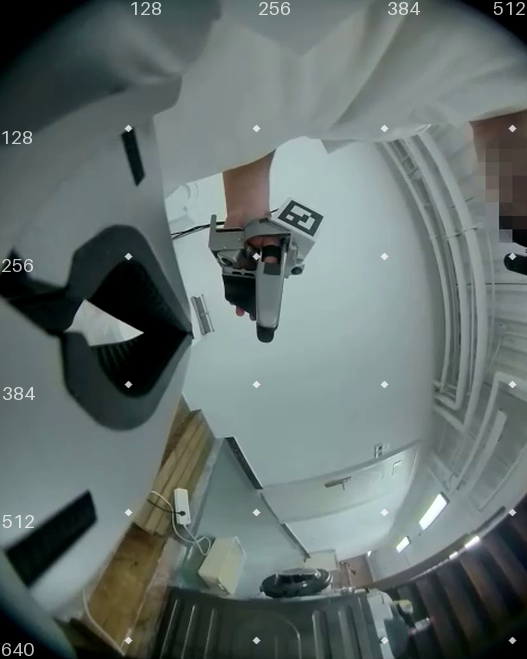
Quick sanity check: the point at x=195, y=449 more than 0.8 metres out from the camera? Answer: yes
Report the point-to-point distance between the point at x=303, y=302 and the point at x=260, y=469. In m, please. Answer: About 1.76 metres.
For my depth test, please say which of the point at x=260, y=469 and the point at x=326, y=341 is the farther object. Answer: The point at x=260, y=469 lies farther out.
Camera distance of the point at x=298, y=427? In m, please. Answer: 1.39 metres.
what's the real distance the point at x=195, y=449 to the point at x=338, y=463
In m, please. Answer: About 1.51 metres.
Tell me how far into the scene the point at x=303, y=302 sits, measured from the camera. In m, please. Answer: Depth: 1.22 metres.
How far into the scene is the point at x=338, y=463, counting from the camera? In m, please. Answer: Somewhere near 1.45 metres.
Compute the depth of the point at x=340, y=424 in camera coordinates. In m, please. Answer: 1.37 metres from the camera.
